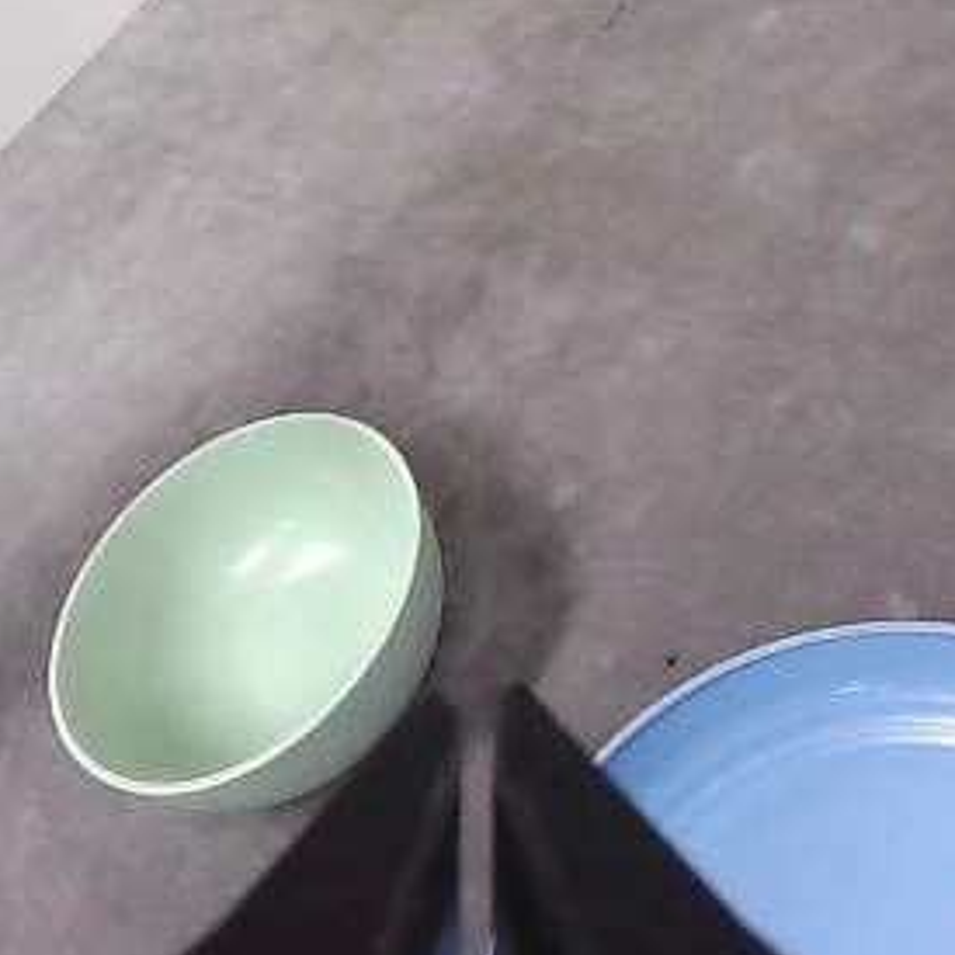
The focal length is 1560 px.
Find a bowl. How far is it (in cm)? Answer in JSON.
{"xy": [251, 616], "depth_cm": 55.6}
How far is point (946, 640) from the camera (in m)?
0.40
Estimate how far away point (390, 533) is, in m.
0.53
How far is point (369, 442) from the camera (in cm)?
52.5
